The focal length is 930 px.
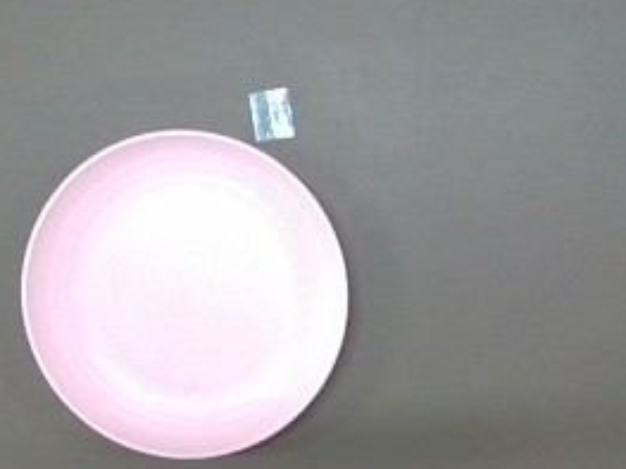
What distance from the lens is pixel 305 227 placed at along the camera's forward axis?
0.565 metres

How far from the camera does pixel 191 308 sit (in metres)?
0.574

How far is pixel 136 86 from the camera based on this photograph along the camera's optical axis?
58.5 centimetres

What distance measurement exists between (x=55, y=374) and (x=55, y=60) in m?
0.193

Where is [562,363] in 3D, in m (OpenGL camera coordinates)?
(0.156, -0.081, -0.566)

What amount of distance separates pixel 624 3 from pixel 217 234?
281 mm

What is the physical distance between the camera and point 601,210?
566 mm

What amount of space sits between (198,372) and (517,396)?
0.657 ft

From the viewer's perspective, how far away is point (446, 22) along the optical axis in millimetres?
573

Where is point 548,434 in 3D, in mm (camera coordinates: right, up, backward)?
(149, -126, -566)

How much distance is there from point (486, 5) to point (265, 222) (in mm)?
186

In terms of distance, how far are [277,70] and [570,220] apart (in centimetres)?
20.1

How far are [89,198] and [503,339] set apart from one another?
268 mm

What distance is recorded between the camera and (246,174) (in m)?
0.570

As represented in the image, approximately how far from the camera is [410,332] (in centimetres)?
57.2

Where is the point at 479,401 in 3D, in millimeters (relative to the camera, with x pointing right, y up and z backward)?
(105, -105, -569)

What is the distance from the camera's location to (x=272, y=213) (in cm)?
57.1

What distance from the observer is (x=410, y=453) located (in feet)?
1.875
